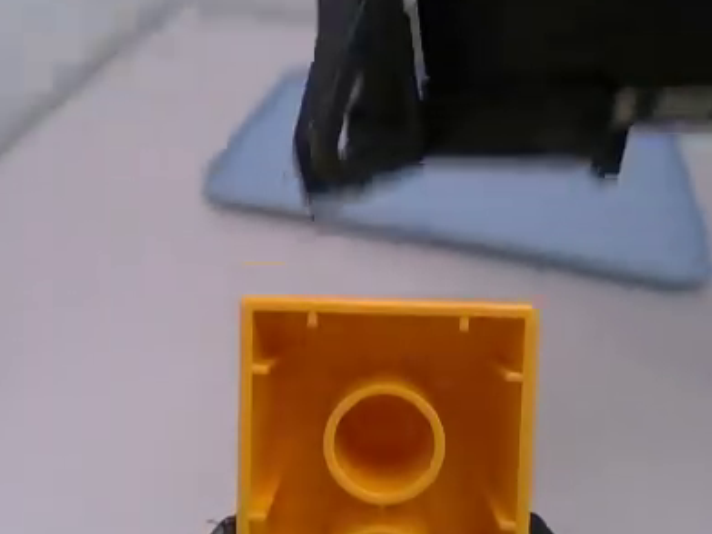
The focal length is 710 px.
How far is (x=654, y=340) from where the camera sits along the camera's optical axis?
0.44 meters

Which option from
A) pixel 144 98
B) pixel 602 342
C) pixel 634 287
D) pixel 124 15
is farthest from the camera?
pixel 124 15

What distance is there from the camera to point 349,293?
462 millimetres

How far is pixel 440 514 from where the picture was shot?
0.280ft

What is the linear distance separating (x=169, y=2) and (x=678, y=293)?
682mm

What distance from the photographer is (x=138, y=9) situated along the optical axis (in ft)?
2.69

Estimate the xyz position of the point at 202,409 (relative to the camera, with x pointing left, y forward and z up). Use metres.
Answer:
(0.081, 0.373, -0.076)

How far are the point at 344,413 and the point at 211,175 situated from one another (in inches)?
19.82

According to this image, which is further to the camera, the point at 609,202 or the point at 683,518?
the point at 609,202

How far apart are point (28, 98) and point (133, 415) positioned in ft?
1.29

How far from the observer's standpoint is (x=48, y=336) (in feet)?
1.35

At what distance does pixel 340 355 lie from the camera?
8.5cm

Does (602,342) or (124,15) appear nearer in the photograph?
(602,342)

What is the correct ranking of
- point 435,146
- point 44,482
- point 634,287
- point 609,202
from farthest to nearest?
point 609,202 → point 634,287 → point 44,482 → point 435,146

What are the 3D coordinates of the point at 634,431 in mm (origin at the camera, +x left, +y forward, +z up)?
(-152, 381, -90)

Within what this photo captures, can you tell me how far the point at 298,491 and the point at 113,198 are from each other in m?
0.49

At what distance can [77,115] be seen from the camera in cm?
64.7

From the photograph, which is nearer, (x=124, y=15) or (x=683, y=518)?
(x=683, y=518)

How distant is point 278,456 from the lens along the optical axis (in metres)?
0.09

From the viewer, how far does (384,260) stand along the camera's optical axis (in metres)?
0.49

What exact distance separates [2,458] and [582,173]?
19.09 inches

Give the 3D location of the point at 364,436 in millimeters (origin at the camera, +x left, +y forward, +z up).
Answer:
(-1, 88, -21)
